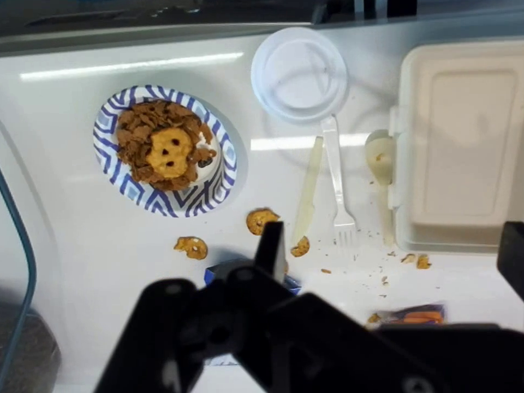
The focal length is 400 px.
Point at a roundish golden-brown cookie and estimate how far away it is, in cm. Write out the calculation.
Pixel: (192, 248)
Opposite edges: (177, 239), (207, 254)
Span in pixels = sqrt((207 - 177)**2 + (254 - 239)**2) = 34 px
True span ~ 4.2 cm
Distance from the camera = focal length * true span / span in pixels = 400 * 4.2 / 34 = 49.4 cm
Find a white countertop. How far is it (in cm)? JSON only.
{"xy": [111, 310], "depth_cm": 60.5}
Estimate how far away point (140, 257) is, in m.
0.54
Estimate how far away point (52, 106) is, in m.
0.45
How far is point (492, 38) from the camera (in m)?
0.34
